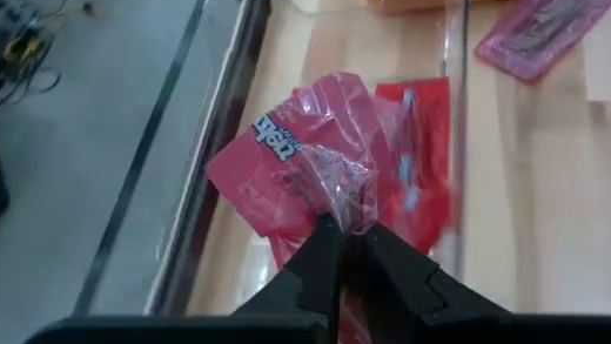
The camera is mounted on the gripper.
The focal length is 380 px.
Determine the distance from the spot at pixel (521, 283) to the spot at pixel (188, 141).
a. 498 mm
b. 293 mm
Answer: b
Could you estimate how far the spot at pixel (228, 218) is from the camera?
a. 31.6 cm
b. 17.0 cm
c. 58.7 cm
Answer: a
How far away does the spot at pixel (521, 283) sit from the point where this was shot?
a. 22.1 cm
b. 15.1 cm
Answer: a
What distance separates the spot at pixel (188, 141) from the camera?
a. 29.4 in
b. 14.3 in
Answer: b
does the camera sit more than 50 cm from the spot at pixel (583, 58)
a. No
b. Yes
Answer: a
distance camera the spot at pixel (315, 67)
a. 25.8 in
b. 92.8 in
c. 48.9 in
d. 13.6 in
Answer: d
